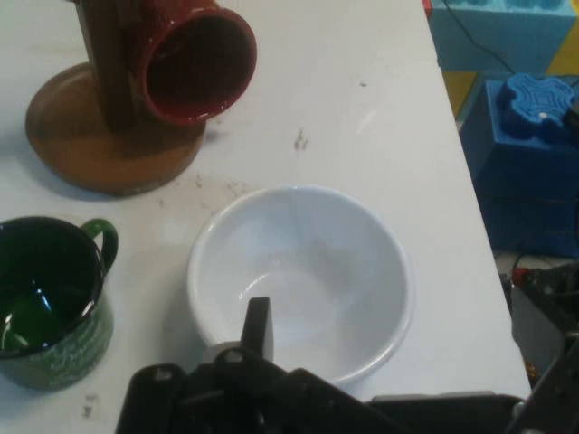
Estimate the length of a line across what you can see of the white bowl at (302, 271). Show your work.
Real size ≈ 13.9 cm
Opposite edges: (194, 246), (410, 309)
Size in the image = √((410 - 194)² + (309 - 246)²) = 225 px
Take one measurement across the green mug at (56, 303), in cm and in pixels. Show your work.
Real size ≈ 10.7 cm
Opposite edges: (56, 219), (56, 389)
Size in the image = 389 - 219 = 170 px
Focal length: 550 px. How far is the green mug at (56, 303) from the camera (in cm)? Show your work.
Depth = focal length × real size / size in the image = 550 × 10.7 / 170 = 34.6 cm
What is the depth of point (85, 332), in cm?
32.2
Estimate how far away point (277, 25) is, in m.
0.600
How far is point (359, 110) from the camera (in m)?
0.539
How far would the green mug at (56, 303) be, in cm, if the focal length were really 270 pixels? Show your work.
Depth = focal length × real size / size in the image = 270 × 10.7 / 170 = 17.0 cm
